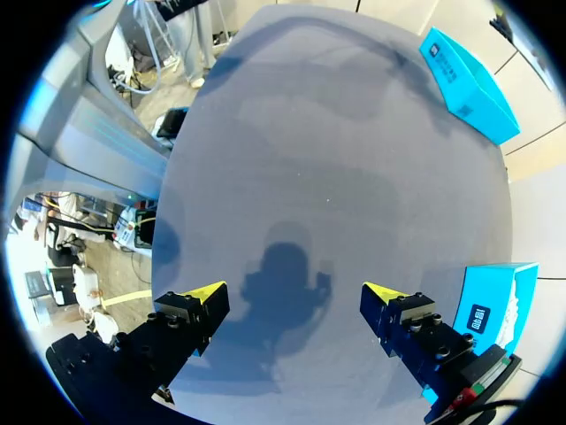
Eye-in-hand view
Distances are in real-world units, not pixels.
Prompt: What's the distance between the spot at x=334, y=240 and the spot at x=249, y=157?
Response: 7.6 in.

Prompt: Work out how far the spot at x=304, y=175 is from the camera's viewpoint.
Response: 11.4 in.

Prompt: Range to the spot at x=299, y=341?
Response: 10.1 in.

Prompt: What's the z-distance of the spot at x=334, y=240 from the camera?
Response: 10.9 in.

Prompt: In this picture, how far from the camera is the spot at x=249, y=157?
Response: 11.5 in.

